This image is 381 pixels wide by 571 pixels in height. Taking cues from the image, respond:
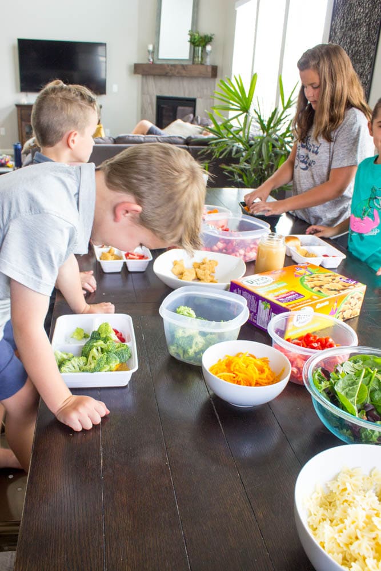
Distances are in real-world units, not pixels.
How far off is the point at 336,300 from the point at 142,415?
0.64 metres

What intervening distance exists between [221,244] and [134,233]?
668mm

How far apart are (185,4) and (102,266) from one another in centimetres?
834

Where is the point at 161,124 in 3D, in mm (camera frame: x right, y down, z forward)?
(-548, -3098, 9023)

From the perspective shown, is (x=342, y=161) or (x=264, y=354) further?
(x=342, y=161)

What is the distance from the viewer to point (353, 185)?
82.5 inches

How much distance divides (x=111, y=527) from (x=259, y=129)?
3.47 metres

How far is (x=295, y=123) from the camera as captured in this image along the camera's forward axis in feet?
7.81

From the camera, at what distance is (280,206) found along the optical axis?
7.23ft

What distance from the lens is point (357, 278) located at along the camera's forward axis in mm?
1692

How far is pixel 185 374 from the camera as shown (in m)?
1.11

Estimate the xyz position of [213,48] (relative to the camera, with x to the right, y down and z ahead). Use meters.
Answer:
(0.43, -4.36, 8.66)

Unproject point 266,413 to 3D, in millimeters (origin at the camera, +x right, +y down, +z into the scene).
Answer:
(160, 269, 989)

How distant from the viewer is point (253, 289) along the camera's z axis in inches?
51.2

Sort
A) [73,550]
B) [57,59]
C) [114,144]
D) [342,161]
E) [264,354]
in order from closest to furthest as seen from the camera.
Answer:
[73,550] < [264,354] < [342,161] < [114,144] < [57,59]

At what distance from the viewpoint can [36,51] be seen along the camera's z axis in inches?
323

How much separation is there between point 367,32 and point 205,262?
10.2ft

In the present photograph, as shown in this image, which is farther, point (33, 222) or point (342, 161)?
point (342, 161)

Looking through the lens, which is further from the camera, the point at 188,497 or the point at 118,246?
the point at 118,246

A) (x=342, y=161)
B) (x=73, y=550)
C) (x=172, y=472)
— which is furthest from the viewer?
(x=342, y=161)

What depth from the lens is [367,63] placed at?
146 inches

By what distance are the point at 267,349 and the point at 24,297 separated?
0.54 m

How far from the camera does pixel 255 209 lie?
2.18m
